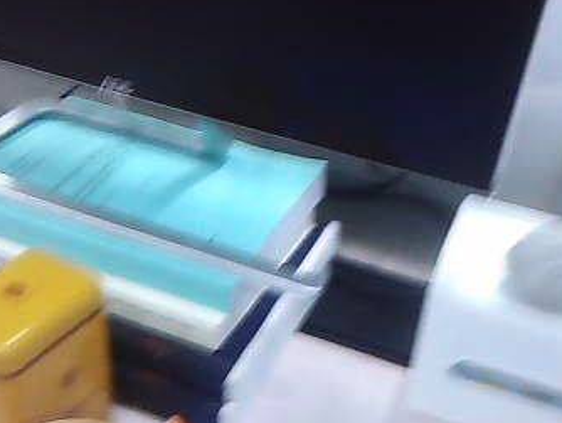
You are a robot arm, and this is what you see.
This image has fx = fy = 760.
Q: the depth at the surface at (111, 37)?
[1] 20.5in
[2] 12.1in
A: 1
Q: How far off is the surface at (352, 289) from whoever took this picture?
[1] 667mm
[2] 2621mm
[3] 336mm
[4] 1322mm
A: 1
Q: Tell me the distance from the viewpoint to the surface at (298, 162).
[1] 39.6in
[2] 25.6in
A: 2
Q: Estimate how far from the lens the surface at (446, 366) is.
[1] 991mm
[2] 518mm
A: 2
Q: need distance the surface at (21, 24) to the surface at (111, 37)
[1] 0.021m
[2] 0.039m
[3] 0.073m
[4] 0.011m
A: 3
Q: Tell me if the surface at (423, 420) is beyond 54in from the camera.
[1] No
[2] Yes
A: 1
